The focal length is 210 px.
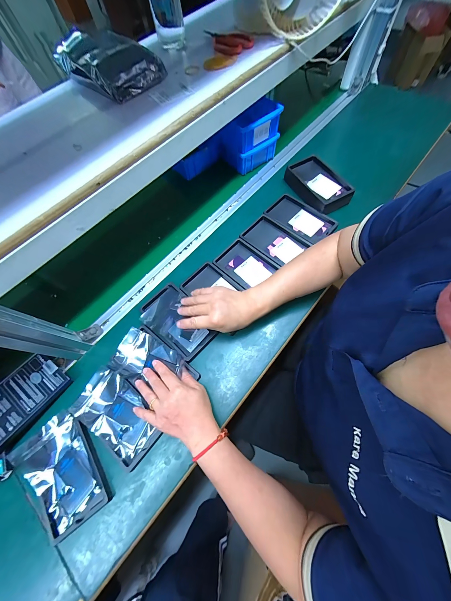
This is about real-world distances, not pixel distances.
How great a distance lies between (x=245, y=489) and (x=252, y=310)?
259 millimetres

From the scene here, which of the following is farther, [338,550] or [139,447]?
[139,447]

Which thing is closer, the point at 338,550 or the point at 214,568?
the point at 338,550

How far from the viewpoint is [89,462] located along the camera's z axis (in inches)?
14.02

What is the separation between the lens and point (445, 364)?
166 millimetres

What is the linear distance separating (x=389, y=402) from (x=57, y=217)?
0.44 metres

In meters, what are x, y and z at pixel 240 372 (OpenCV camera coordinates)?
(0.029, 0.137, 0.405)

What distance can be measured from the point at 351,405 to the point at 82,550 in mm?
441

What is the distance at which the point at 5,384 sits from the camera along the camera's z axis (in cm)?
39.3

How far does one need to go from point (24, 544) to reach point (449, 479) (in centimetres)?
56.0

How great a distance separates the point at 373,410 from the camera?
182 mm

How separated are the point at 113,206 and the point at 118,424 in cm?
37.6

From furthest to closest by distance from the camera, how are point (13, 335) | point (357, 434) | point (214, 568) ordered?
point (214, 568), point (13, 335), point (357, 434)

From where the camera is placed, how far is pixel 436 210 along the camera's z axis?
0.19 metres

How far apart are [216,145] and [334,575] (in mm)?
752

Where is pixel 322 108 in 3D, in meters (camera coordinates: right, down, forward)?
(0.320, -0.635, 0.706)

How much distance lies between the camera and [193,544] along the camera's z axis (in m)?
0.60

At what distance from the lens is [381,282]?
242mm

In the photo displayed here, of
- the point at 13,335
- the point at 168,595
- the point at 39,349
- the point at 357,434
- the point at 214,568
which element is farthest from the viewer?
the point at 214,568

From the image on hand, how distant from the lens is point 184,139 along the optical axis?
36.6 centimetres

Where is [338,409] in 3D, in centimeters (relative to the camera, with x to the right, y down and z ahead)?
(12.9, 12.5, 24.4)

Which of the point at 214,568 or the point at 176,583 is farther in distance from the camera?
the point at 214,568

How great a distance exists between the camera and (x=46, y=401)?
1.254 feet
